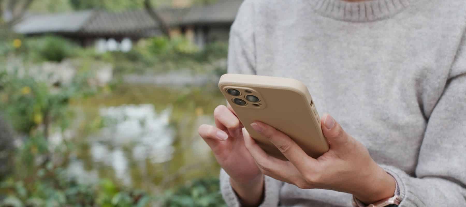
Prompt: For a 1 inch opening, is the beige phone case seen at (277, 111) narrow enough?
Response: No

